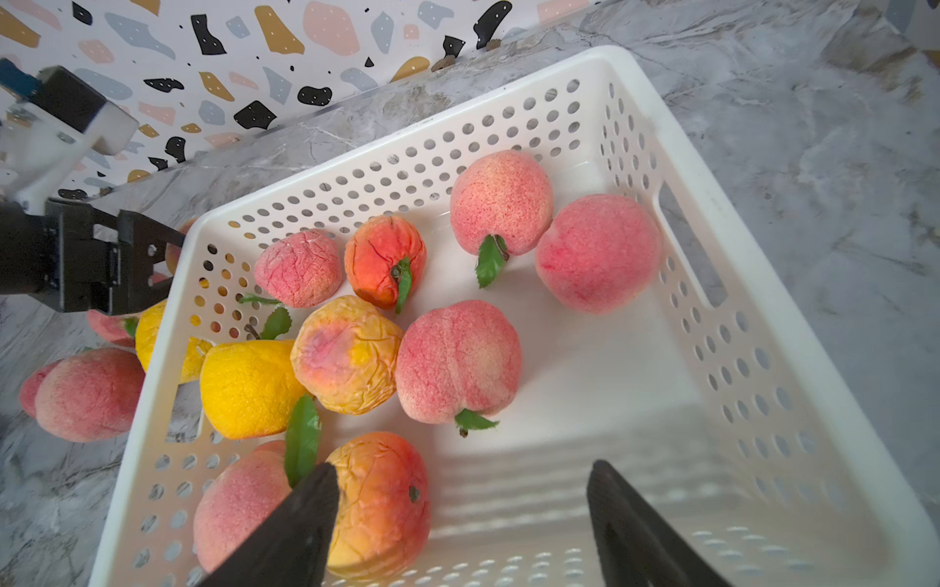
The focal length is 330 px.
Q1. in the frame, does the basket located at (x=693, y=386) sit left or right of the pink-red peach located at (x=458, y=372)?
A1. right

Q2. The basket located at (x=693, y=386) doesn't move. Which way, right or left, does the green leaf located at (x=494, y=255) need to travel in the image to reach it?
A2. right

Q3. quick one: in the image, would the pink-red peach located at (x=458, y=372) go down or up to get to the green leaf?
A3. up

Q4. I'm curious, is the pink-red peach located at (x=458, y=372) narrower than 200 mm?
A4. yes

